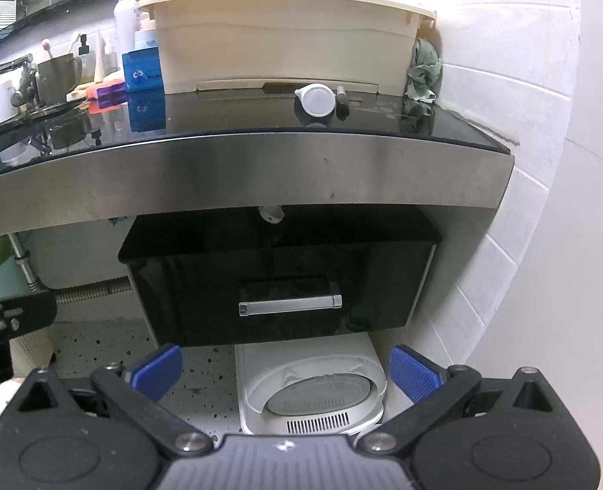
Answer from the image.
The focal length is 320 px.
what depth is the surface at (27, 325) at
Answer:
0.242m
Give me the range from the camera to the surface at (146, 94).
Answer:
0.429m
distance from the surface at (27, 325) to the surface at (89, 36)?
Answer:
0.666m
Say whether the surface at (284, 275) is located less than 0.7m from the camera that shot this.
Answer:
Yes
